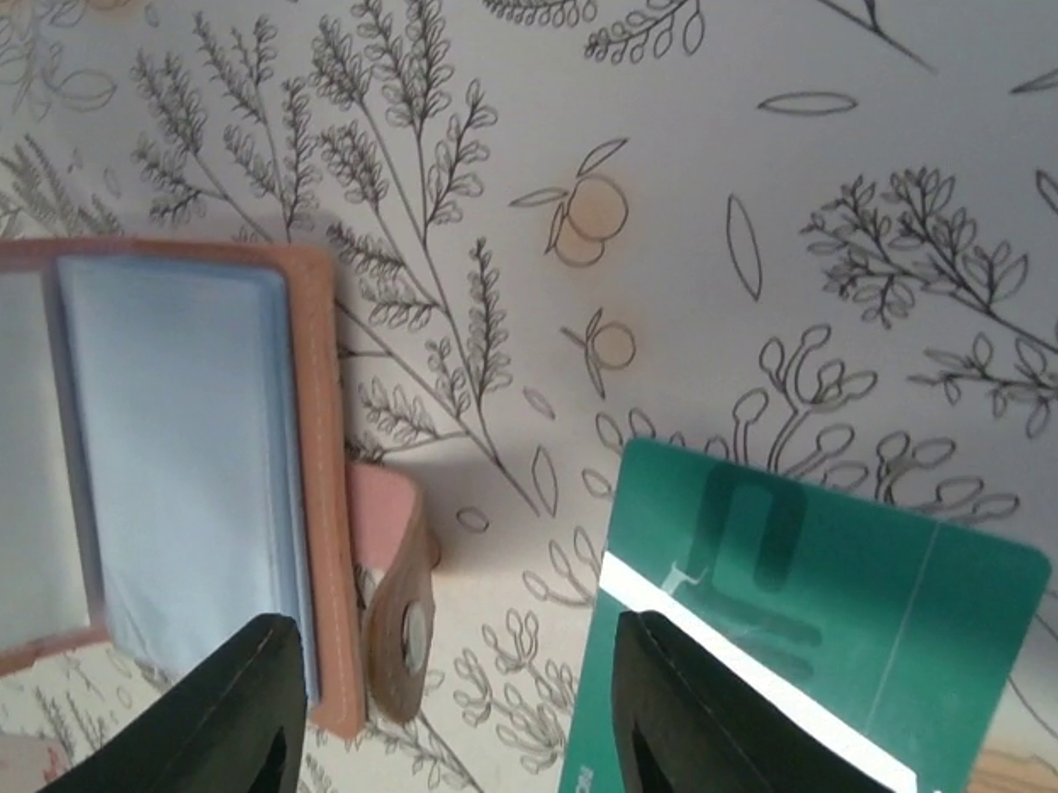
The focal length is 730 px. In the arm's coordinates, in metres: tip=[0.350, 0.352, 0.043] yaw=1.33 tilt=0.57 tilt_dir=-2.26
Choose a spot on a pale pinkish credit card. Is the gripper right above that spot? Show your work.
Pale pinkish credit card: pixel (33, 759)
Spot straight below the gripper: (567, 559)
Offset right in the picture ~ -0.199 m
Offset up in the picture ~ -0.123 m
Picture right, in the arm's axes = (cos(yaw), sin(yaw)) = (cos(1.33), sin(1.33)) = (0.238, 0.971)
Picture up, in the arm's axes = (-sin(yaw), cos(yaw)) = (-0.971, 0.238)
Move = offset right * picture right + offset up * picture up = -0.199 * (0.238, 0.971) + (-0.123) * (-0.971, 0.238) = (0.072, -0.223) m
Target = tip + move = (0.350, 0.352) + (0.072, -0.223) = (0.422, 0.129) m
Length of the move = sqrt(0.072**2 + (-0.223)**2) = 0.234 m
Lined up (within 0.02 m)? 0.234 >= 0.02, so no
